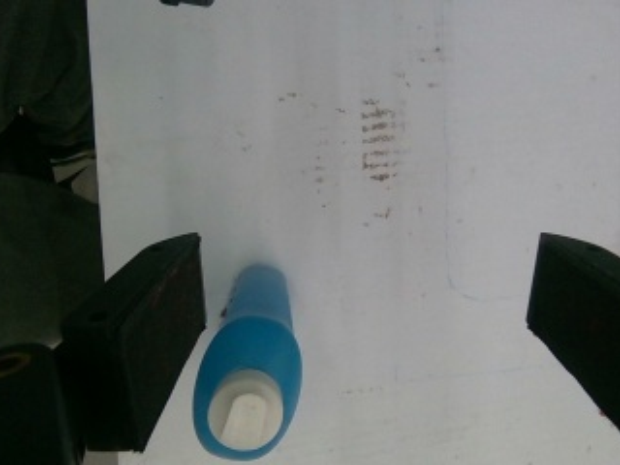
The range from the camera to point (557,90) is 385 mm.
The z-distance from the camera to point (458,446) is 404 mm.
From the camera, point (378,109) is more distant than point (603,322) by 296 mm.
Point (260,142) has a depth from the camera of 364 mm.
